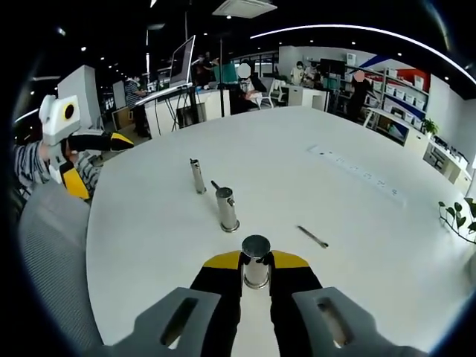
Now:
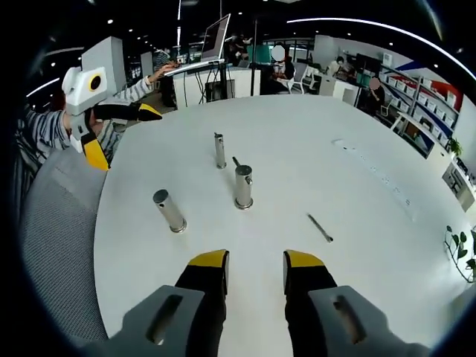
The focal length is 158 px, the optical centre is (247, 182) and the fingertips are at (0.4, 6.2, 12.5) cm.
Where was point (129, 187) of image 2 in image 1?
[114, 221]
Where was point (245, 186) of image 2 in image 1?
[229, 208]
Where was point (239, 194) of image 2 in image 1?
[223, 217]
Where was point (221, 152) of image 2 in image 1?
[199, 177]
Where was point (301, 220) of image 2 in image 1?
[292, 233]
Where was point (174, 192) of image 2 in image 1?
[158, 222]
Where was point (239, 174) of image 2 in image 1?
[221, 197]
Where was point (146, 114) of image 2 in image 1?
[119, 144]
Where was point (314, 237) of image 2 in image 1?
[307, 246]
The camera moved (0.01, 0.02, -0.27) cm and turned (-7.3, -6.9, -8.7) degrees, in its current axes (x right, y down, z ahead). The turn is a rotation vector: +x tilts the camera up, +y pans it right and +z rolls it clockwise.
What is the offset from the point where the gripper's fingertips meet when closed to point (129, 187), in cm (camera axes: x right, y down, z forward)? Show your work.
Same point in image 1: (114, 221)
Lens distortion: too large to triangulate
Depth: about 24.1 cm
Right of the camera: about -22.6 cm
Down from the camera: about 1.0 cm
From the fingertips = (right, down, depth) - fingertips = (-22.6, 1.0, 24.1) - (0.4, 6.2, 12.5) = (-23.0, -5.2, 11.6) cm
Is that point where the fingertips would close? no
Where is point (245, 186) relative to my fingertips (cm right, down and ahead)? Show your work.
Same point in image 1: (229, 208)
Lens distortion: small
Corrected for the turn = (229, 208) rotated by (7.3, 6.9, 8.7) degrees = (246, 186)
Disparity in x = 246 - 245 = 1 px, too small to triangulate
Depth: about 18.9 cm
Right of the camera = (x - centre x) * depth / focal length = (245 - 247) * 18.9 / 158 = -0.2 cm
Down from the camera = (y - centre y) * depth / focal length = (186 - 182) * 18.9 / 158 = 0.5 cm
From the fingertips = (right, down, depth) - fingertips = (-0.2, 0.5, 18.9) - (0.4, 6.2, 12.5) = (-0.6, -5.7, 6.4) cm
Is that point where the fingertips would close? no
